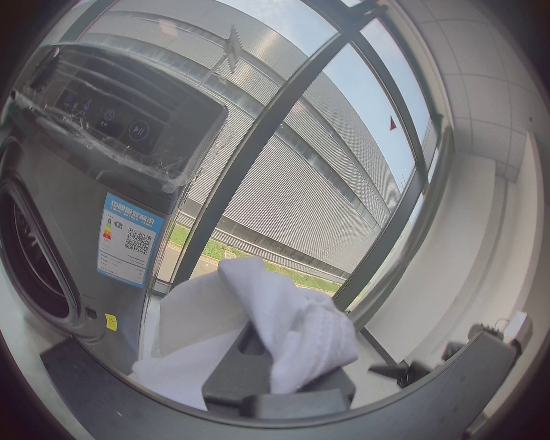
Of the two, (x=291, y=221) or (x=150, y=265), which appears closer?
(x=150, y=265)

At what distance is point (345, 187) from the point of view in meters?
0.924

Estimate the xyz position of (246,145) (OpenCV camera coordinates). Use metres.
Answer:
(-0.104, -0.271, 0.503)

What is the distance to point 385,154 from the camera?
0.972 meters

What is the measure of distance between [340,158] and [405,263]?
1447 millimetres

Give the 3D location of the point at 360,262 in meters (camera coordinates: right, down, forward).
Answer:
(0.852, 0.420, 1.335)

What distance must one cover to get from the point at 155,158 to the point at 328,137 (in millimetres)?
868

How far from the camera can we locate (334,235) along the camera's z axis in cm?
103.4

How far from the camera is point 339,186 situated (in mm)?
900

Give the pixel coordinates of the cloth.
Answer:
(298, 326)

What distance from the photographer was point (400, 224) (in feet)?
4.022

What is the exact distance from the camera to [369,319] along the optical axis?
4.472 ft

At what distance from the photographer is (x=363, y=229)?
1168 mm

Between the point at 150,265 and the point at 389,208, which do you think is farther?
the point at 389,208

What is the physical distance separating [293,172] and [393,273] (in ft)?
5.241

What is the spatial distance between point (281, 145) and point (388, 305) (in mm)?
2029

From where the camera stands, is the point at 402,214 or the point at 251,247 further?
the point at 402,214

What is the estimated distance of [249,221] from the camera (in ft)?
2.364
